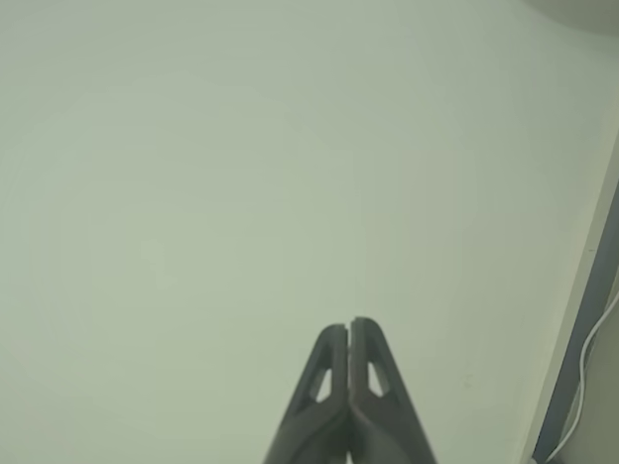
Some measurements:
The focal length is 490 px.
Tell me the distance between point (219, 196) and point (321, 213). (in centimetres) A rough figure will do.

14 centimetres

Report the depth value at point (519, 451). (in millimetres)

916 millimetres

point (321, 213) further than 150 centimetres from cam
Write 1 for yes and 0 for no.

0

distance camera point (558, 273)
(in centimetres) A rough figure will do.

76 centimetres

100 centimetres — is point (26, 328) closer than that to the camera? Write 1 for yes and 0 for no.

1

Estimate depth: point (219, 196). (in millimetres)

673 millimetres

